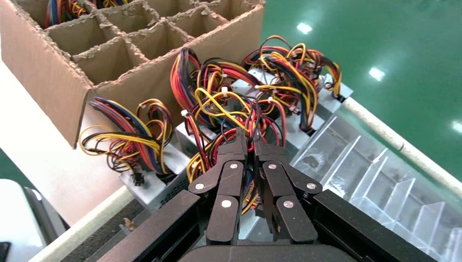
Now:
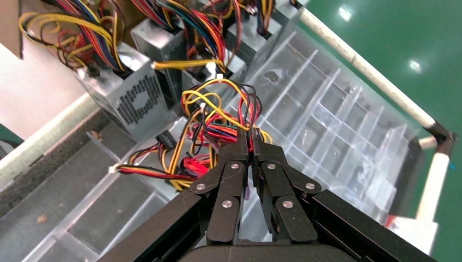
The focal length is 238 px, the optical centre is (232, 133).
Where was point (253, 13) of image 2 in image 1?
[296, 112]
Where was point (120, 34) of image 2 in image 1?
[167, 139]
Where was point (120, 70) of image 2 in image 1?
[163, 173]
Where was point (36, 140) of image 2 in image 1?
[73, 236]
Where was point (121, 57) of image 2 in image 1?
[166, 159]
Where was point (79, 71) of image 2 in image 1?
[125, 175]
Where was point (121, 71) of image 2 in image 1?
[164, 174]
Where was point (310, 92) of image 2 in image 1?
[354, 179]
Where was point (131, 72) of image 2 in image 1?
[174, 176]
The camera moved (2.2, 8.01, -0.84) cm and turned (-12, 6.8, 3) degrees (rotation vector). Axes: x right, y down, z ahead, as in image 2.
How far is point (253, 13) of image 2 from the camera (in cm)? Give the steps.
Match in image 1: (296, 112)
Lens distortion: small
Corrected for the turn = (296, 112) rotated by (12, -6.8, -3) degrees = (266, 58)
Disparity in y = 58 - 13 = 45 px
Pixels from centre = 58 - 133 = -75 px
Depth = (focal length * move down - pixels from centre * move ahead) / disparity = (238 * 8.01 - (-75) * (-0.84)) / 45 = (1906.38 - 63) / 45 = 1843.38 / 45 = 41.0 cm
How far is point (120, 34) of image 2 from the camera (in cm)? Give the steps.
Match in image 1: (167, 139)
Lens distortion: small
Corrected for the turn = (167, 139) rotated by (12, -6.8, -3) degrees = (133, 92)
Disparity in y = 92 - 34 = 58 px
Pixels from centre = 92 - 133 = -41 px
Depth = (focal length * move down - pixels from centre * move ahead) / disparity = (238 * 8.01 - (-41) * (-0.84)) / 58 = (1906.38 - 34.44) / 58 = 1871.94 / 58 = 32.3 cm
